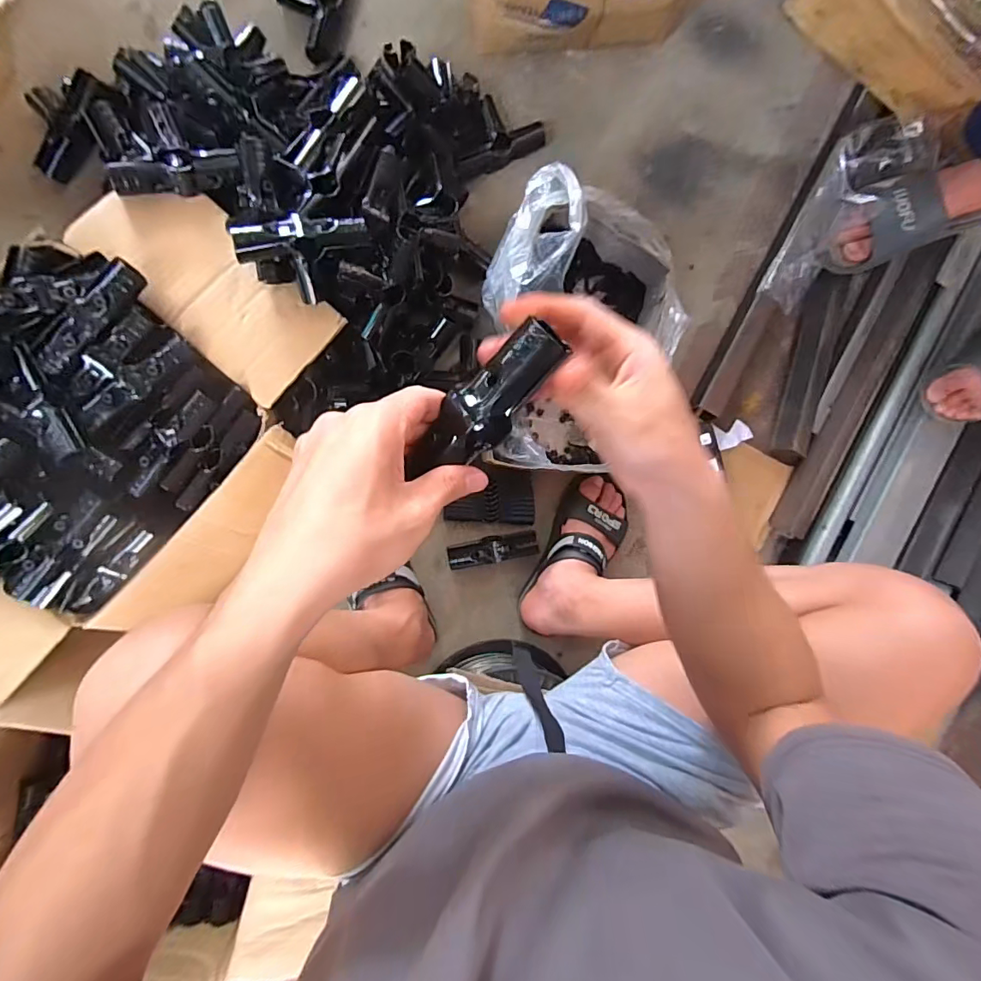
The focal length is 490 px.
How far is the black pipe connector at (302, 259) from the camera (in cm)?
52.2
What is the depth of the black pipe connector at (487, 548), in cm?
71.5
